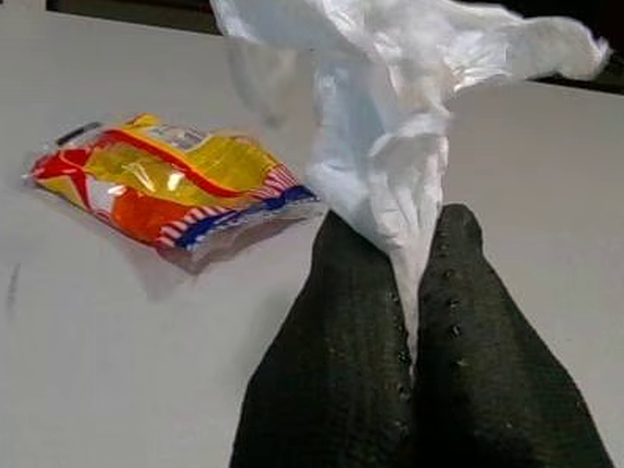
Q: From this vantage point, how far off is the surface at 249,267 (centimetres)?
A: 25.9
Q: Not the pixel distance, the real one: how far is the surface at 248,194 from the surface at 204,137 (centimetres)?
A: 4.9
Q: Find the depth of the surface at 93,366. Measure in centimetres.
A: 20.3
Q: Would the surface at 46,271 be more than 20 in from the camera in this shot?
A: No.
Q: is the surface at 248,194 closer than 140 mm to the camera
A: No.
